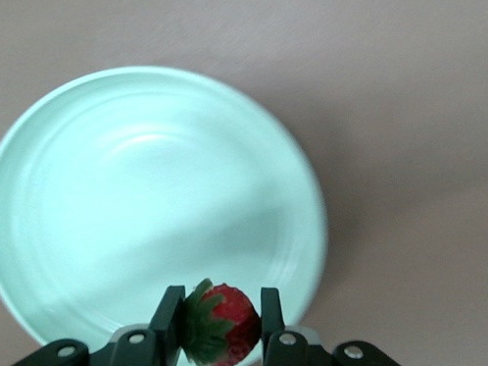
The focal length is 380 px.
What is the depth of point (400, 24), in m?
0.217
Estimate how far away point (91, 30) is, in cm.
21.7
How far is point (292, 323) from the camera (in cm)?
23.4
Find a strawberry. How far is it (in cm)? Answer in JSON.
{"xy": [220, 333], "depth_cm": 13.1}
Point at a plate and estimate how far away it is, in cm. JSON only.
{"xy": [145, 180], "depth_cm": 22.9}
